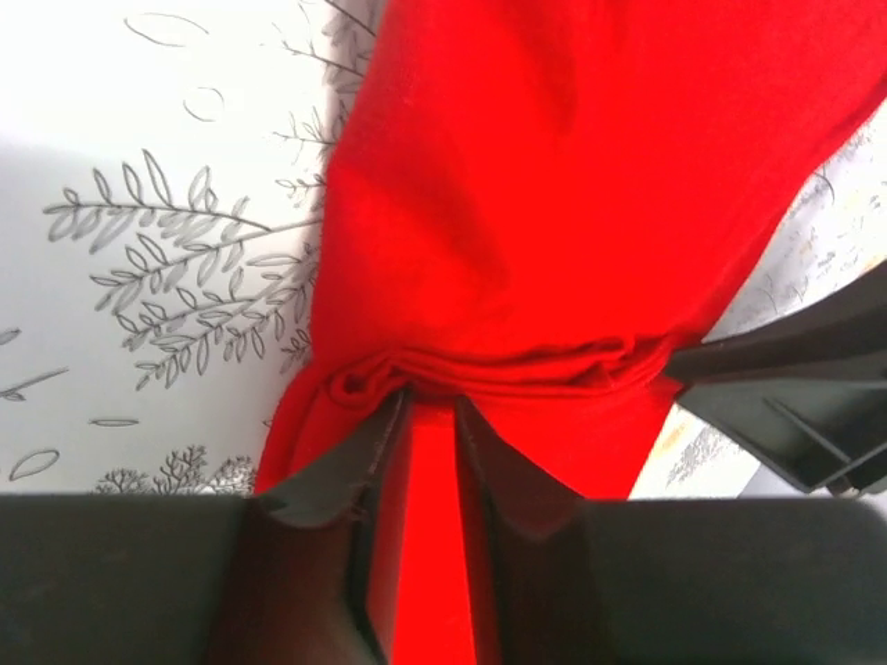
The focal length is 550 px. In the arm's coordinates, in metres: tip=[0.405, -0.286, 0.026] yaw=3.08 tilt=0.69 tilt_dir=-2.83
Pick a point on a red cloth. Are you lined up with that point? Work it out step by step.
Red cloth: at (564, 176)
Where the gripper would land if lowered vertically: (427, 403)
Error right in the image ≈ 0.042 m
Error up in the image ≈ 0.055 m
Image right, in the arm's axes = (cos(yaw), sin(yaw)) = (cos(3.08), sin(3.08)) = (-0.998, 0.062)
Image up, in the arm's axes = (-sin(yaw), cos(yaw)) = (-0.062, -0.998)
Move = error right · image right + error up · image up = 0.042 · (-0.998, 0.062) + 0.055 · (-0.062, -0.998) = (-0.045, -0.052) m
Target = tip + move = (0.405, -0.286) + (-0.045, -0.052) = (0.360, -0.338) m
Distance to move = √((-0.045)² + (-0.052)²) = 0.069 m
Lined up (within 0.02 m)? 0.069 ≥ 0.02, so no
